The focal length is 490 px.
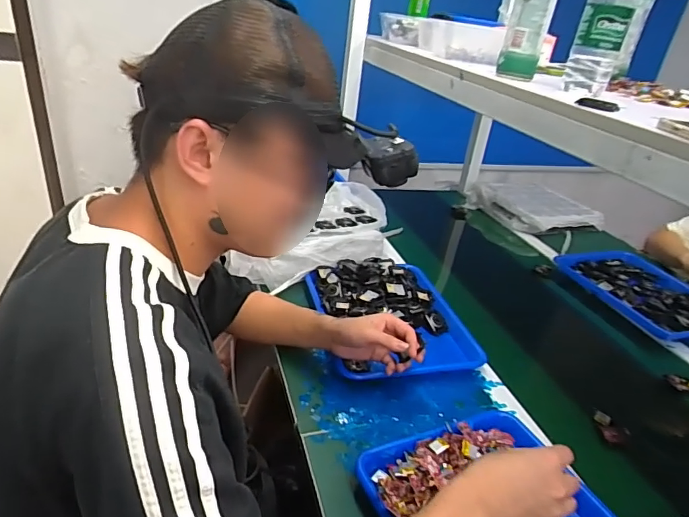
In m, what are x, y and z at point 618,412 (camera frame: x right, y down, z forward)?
(0.585, 0.330, 1.027)

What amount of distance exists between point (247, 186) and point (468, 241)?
3.489 ft

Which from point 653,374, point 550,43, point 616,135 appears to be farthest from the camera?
point 550,43

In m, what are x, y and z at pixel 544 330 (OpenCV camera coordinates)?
(0.482, 0.174, 1.165)

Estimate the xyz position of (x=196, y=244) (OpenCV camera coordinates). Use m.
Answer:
(-0.149, -0.014, 0.491)

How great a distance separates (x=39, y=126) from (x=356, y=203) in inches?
37.11

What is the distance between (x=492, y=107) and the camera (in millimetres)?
803

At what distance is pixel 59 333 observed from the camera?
36.4 cm

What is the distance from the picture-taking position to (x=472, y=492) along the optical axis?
41.8 centimetres

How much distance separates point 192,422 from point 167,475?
0.040 m

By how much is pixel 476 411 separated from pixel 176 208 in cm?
48.6

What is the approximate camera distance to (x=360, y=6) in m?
1.166

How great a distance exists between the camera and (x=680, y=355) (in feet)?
2.695

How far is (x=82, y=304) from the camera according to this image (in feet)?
1.240

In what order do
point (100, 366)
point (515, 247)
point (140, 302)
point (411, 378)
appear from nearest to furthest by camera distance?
point (100, 366) → point (140, 302) → point (411, 378) → point (515, 247)

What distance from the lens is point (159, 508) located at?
34.4 centimetres

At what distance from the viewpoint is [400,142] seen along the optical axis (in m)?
0.522

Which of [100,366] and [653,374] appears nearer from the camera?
[100,366]

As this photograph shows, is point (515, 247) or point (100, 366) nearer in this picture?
point (100, 366)

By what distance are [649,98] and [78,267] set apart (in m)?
0.819

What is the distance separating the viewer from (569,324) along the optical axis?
1.038 meters

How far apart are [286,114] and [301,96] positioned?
2.1cm
